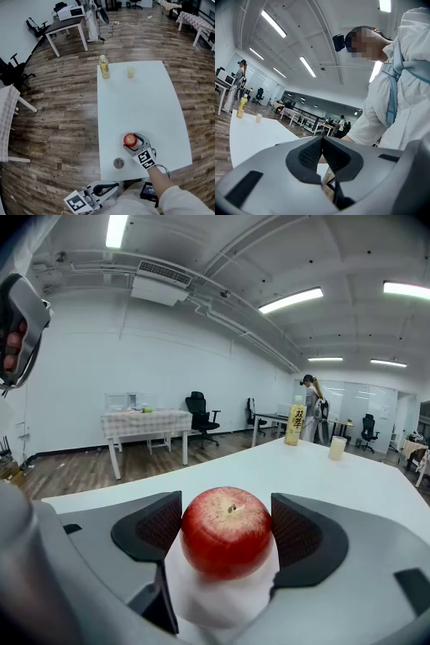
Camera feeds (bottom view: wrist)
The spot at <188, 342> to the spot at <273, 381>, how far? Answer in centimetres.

337.9 cm

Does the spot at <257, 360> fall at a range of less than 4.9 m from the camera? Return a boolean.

True

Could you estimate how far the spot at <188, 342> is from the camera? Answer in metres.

2.363 m

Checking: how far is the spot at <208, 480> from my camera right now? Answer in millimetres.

231 mm

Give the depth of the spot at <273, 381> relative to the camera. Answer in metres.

4.321 m

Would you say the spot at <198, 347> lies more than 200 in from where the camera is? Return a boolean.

False

